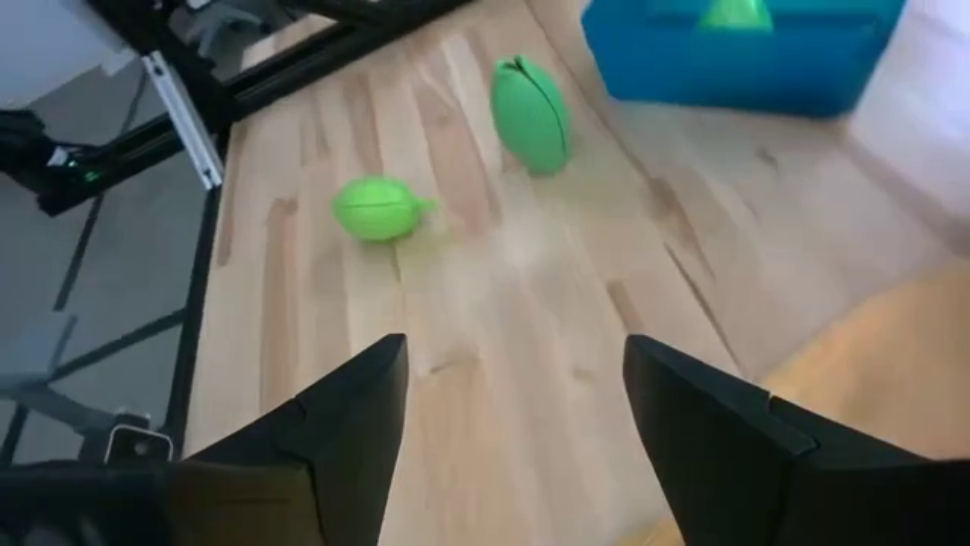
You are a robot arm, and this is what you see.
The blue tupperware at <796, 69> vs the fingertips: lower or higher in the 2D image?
Higher.

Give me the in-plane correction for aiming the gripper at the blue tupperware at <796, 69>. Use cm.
Right: 17.6cm; up: 6.8cm.

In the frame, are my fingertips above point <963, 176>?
No.

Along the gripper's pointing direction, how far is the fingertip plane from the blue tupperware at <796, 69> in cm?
21.9cm.

